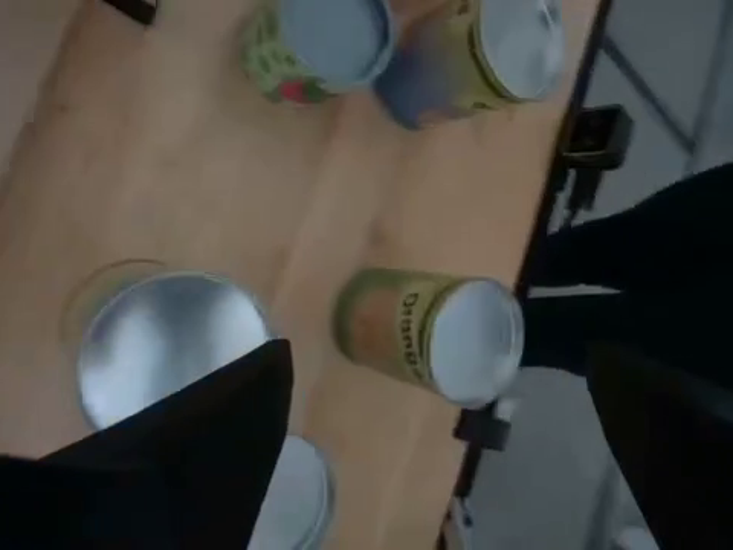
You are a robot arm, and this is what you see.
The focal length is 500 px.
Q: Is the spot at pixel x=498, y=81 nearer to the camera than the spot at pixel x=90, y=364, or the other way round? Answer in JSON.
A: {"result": "spot at pixel x=90, y=364"}
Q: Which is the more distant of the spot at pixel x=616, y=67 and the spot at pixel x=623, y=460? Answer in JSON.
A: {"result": "spot at pixel x=616, y=67"}
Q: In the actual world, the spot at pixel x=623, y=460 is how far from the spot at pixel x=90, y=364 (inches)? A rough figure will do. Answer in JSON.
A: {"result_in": 6}
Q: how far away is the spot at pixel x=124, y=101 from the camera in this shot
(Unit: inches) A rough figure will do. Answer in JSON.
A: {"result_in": 10}
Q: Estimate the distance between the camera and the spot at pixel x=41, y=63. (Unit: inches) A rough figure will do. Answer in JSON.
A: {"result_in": 9}
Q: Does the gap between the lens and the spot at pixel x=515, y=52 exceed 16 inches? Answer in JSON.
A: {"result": false}
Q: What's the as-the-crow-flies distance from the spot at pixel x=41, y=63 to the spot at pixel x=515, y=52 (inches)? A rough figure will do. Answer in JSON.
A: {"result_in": 9}
